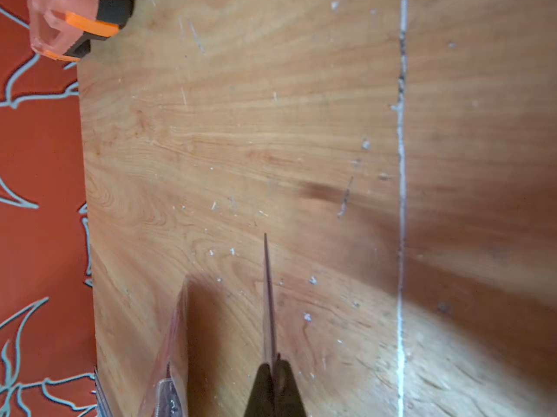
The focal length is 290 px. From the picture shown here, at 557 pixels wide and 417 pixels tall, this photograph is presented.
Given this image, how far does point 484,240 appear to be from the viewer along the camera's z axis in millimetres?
85

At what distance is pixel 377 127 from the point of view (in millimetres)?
107

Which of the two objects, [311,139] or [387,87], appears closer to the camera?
[387,87]

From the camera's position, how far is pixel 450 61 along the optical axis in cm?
8.8

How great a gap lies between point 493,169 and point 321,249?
6.9 centimetres

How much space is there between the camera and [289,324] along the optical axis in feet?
0.49

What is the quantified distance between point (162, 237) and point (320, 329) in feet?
0.61

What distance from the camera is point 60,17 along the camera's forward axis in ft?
0.87

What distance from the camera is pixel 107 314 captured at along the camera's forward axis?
464 mm

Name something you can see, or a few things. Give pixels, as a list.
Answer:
- thin clear pink protractor (267, 296)

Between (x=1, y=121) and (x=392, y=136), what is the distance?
606 millimetres

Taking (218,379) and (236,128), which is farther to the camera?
(218,379)

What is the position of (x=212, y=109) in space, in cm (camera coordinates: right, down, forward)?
(-4.3, -5.9, 18.7)

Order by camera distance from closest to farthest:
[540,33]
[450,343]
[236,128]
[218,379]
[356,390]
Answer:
[540,33]
[450,343]
[356,390]
[236,128]
[218,379]

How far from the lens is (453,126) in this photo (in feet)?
0.29

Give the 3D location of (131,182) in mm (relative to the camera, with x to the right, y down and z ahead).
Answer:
(-162, -27, 318)

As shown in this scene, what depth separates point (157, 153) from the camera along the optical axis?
25.8 centimetres
